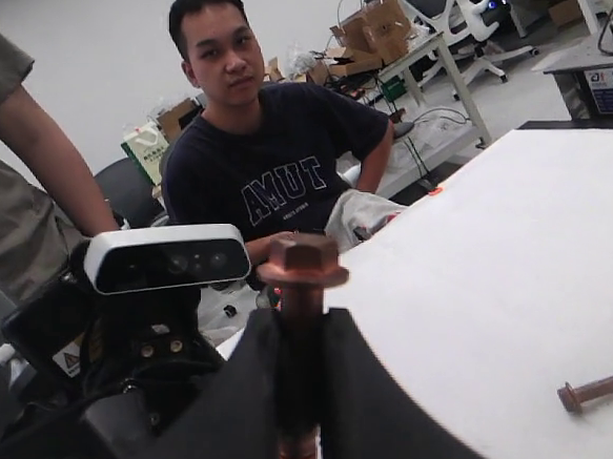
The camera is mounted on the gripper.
Checking: how far is the held bolt @ (301,295) from my camera right now? Round it.
Maybe 0.1 m.
I'd like the distance from the camera to the spot at (544,107). Round it.
Around 2.4 m.
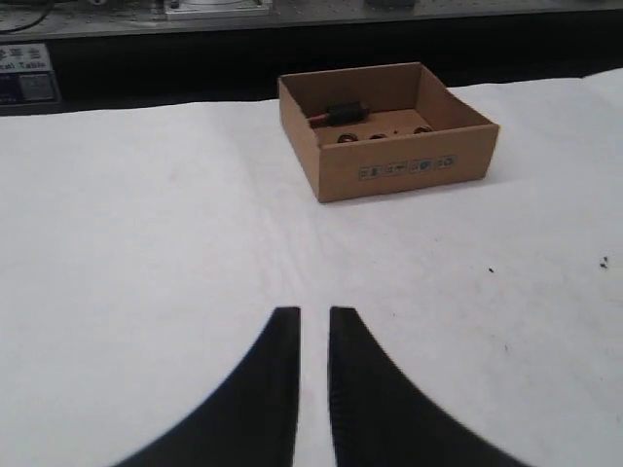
Checking: how far is the box @ (409,170) from my camera right now? Round it.
Maybe 0.4 m.
I'd like the distance from the camera to the spot at (597,264). Round it.
Around 0.3 m.
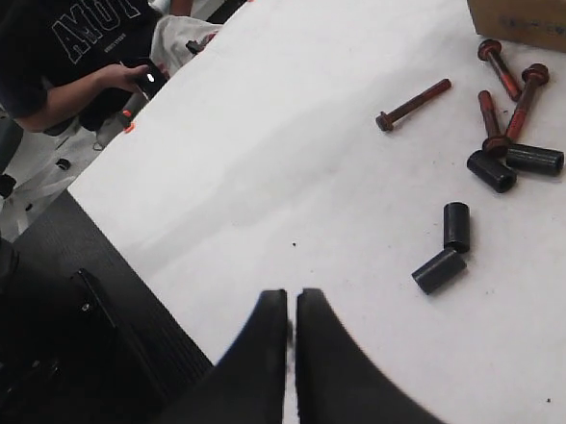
Checking: how far is the spot at (28,354) from my camera right now? Round it.
Maybe 0.5 m.
I'd like the distance from the camera to the loose bolts @ (415,104). Round it.
Around 0.4 m.
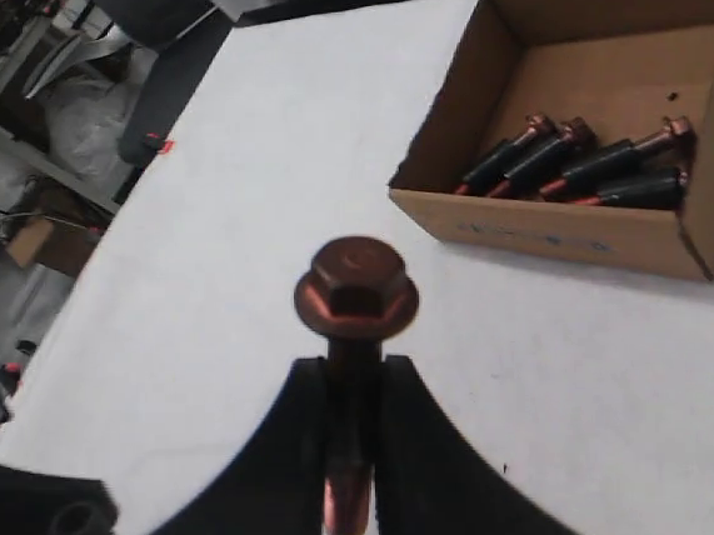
Checking: how far is the cardboard box @ (544,230) from my camera right now? Round it.
Maybe 0.3 m.
I'd like the distance from the camera to the spot at (365,275). Round it.
Around 0.1 m.
